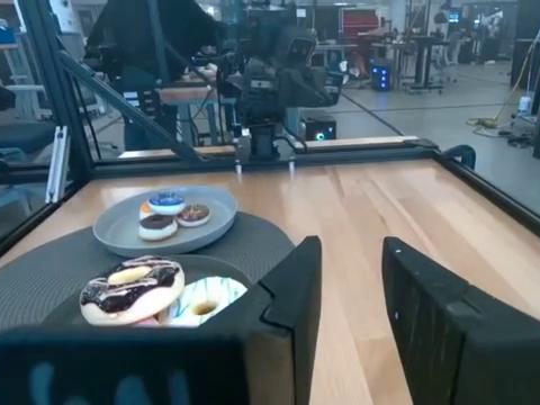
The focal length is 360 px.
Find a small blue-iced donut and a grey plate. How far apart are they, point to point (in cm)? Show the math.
Small blue-iced donut: at (165, 204), depth: about 50.3 cm
Grey plate: at (116, 226), depth: about 51.8 cm
Gap in the image plane: about 8.4 cm
Depth gap = 51.8 - 50.3 = 1.5 cm
Distance = sqrt(gap in the image plane^2 + depth gap^2) = sqrt(8.4^2 + 1.5^2) = 8.5 cm
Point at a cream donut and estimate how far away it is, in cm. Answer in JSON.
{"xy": [124, 297], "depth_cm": 28.0}
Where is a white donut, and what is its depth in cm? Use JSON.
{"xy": [210, 293], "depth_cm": 33.7}
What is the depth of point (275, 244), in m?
0.478
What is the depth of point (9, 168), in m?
0.769
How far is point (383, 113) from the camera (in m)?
4.365
